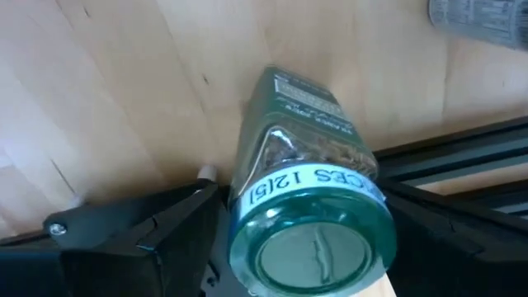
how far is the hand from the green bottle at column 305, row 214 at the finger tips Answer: around 4 cm
